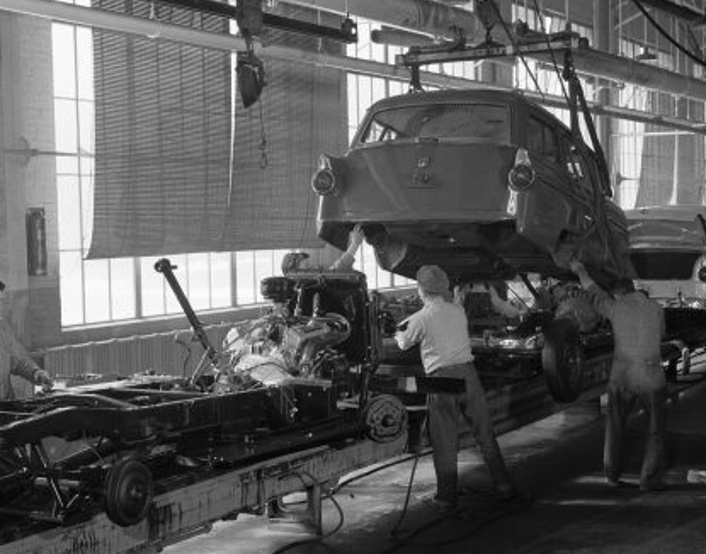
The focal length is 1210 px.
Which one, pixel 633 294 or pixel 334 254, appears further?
pixel 334 254

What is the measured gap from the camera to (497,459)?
28.5ft

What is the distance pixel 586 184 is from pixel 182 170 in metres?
5.39

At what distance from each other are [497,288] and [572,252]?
6.92 ft

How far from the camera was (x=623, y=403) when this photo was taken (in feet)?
30.4

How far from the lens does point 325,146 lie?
1618 cm

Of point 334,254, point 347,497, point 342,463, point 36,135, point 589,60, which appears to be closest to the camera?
point 342,463

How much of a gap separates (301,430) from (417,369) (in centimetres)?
255

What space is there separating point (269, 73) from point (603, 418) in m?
5.76

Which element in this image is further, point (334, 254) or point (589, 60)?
point (334, 254)

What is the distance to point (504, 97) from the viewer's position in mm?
8478

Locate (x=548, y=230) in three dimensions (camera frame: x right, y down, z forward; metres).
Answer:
(1.32, -0.32, 8.25)

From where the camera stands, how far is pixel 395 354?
9.74 meters

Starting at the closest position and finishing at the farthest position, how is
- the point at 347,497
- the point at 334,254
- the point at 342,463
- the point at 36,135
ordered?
the point at 342,463, the point at 347,497, the point at 36,135, the point at 334,254

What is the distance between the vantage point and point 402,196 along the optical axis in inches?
316

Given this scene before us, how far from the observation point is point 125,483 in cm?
536

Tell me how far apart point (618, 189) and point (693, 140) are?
4009 mm

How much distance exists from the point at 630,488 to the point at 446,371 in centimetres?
191

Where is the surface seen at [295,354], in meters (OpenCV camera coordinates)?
(-0.36, 0.48, 7.56)

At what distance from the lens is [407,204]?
802 cm

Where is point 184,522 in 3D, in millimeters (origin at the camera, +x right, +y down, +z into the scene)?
(-819, 1195, 5898)

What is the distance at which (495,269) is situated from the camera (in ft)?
29.9

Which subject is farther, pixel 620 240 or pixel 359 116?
pixel 359 116
